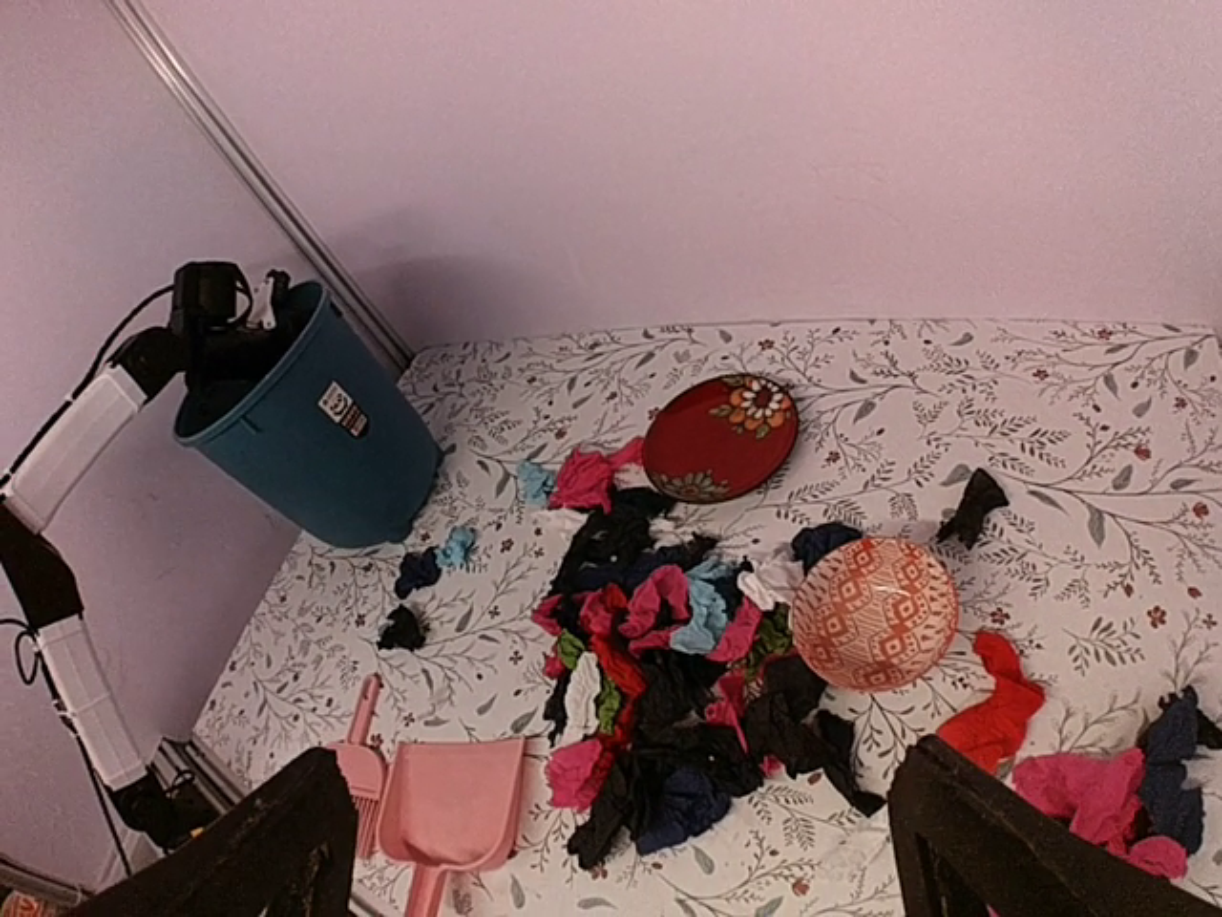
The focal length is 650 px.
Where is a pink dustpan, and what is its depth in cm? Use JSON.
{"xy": [451, 801], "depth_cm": 50.9}
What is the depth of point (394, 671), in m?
0.633
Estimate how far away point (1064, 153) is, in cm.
41.4
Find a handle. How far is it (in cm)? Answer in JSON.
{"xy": [371, 686], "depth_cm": 63.1}
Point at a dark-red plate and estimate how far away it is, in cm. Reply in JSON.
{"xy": [722, 438], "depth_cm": 63.5}
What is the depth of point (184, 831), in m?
0.536
